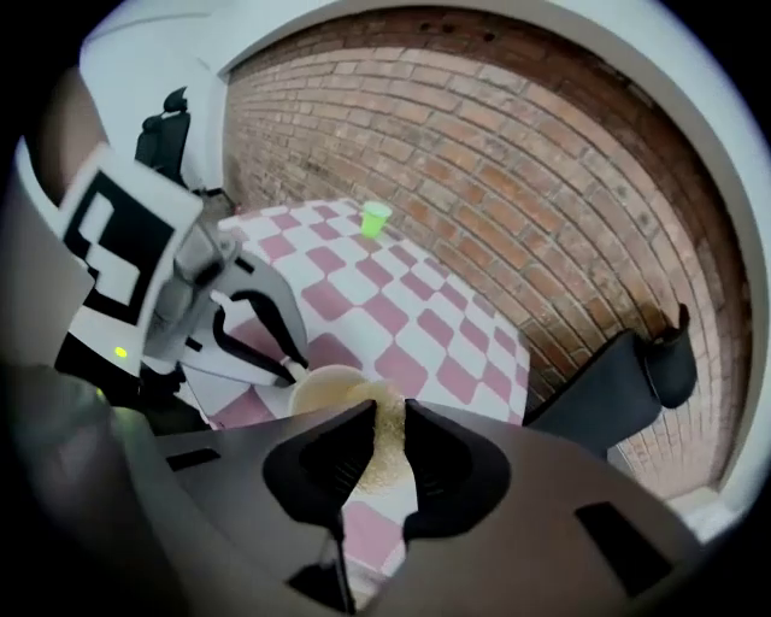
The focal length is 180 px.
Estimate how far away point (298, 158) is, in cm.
66.5
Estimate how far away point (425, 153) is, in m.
0.406
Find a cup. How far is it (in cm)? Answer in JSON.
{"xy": [376, 212], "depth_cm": 43.8}
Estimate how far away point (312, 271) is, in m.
0.345
